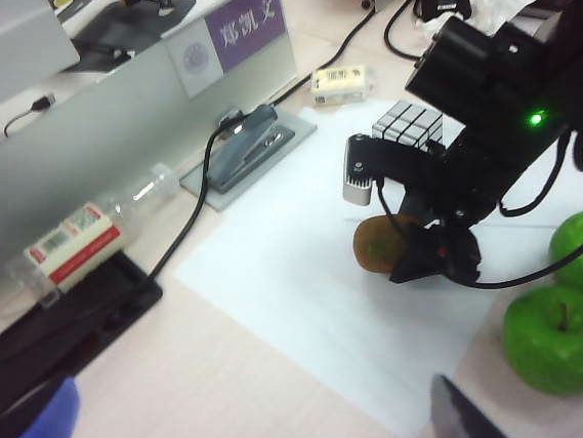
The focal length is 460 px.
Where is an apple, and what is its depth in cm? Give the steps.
Position in the image: (558, 331)
Endpoints: (558, 285), (558, 394)
Size in pixels = 394 - 285 = 109 px
Real size ≈ 7.9 cm
Distance from the camera = focal length * real size / size in pixels = 460 * 7.9 / 109 = 33.3 cm
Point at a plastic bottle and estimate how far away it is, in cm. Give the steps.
Position in the image: (57, 261)
Endpoints: (80, 208), (114, 251)
Size in pixels = sqrt((114 - 80)^2 + (251 - 208)^2) = 55 px
Real size ≈ 6.1 cm
Distance from the camera = focal length * real size / size in pixels = 460 * 6.1 / 55 = 51.0 cm
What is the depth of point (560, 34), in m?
0.29
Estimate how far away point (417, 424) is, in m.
0.38
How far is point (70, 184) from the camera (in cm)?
53.2
